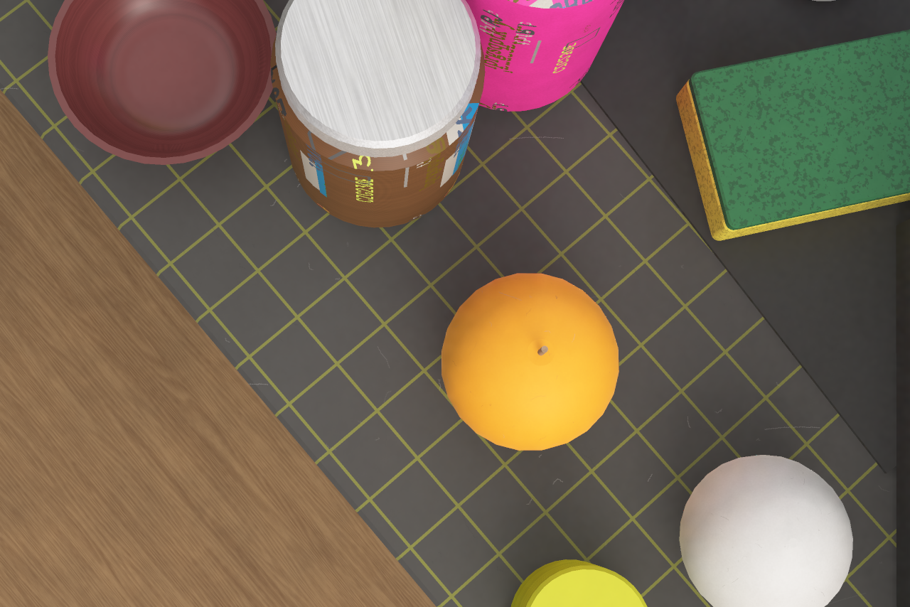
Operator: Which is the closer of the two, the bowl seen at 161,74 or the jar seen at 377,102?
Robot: jar
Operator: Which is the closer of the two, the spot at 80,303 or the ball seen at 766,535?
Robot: ball seen at 766,535
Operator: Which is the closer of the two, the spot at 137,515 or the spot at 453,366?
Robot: spot at 453,366
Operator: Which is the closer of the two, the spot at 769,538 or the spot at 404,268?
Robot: spot at 769,538
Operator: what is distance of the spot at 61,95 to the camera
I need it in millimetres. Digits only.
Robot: 497
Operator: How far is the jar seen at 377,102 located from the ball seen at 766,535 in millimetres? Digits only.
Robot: 213
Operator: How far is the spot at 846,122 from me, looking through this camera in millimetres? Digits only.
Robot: 513
